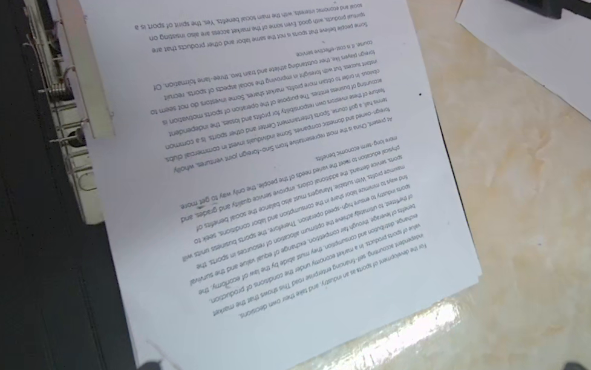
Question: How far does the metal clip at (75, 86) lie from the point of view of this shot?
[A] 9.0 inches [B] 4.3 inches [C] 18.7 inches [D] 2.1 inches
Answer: [A]

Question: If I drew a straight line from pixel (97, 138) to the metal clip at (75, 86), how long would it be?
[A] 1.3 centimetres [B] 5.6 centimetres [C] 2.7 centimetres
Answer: [C]

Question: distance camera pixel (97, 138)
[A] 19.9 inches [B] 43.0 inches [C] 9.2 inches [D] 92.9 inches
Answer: [C]

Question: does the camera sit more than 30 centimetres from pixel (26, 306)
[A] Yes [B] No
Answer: [B]

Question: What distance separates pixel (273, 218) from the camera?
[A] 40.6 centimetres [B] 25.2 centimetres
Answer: [B]

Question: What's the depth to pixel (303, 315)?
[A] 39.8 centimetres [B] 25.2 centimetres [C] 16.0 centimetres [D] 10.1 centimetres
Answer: [B]

